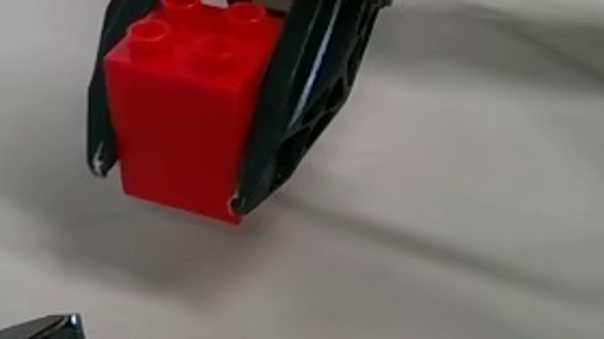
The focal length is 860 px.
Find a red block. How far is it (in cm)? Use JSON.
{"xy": [186, 68], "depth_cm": 18.8}
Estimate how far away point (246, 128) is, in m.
0.194
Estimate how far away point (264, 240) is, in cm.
23.1
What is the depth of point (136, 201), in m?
0.242
